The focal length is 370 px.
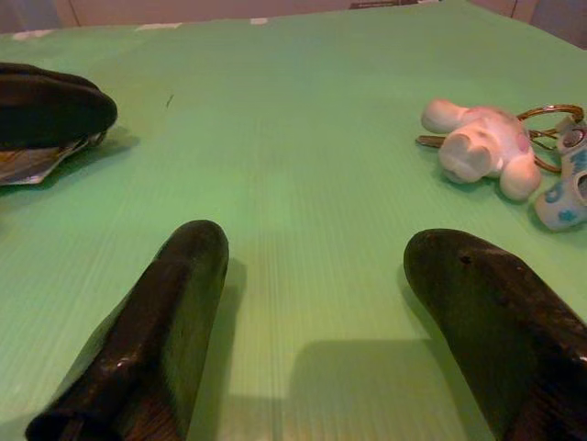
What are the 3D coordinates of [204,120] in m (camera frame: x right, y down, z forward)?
(-0.047, -0.053, 0.207)

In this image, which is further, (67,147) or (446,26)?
(446,26)

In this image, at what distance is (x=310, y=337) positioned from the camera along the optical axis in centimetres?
9.9

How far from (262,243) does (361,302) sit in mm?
40

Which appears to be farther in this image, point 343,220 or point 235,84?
point 235,84

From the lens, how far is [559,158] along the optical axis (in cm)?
16.0

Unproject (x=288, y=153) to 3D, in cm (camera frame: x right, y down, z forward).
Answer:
(0.0, -2.9, 17.3)

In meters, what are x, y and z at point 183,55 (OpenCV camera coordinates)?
(-0.088, -0.135, 0.313)

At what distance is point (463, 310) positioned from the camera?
79mm

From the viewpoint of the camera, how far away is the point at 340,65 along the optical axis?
0.880ft

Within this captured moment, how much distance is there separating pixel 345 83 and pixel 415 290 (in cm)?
17.2

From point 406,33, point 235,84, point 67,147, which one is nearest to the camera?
point 67,147

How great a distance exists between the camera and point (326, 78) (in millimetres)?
249

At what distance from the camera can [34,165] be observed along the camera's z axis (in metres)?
0.161

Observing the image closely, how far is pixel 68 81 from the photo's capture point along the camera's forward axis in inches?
6.51

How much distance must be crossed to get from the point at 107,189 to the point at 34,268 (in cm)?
4.7

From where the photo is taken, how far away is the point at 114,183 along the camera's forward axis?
165mm

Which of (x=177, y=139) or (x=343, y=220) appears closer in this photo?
(x=343, y=220)

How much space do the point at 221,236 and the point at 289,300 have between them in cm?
2.9

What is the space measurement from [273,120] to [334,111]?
34 mm

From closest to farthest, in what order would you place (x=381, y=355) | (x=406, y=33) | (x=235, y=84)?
(x=381, y=355)
(x=235, y=84)
(x=406, y=33)

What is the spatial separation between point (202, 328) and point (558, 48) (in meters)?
0.331

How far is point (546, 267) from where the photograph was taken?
114mm
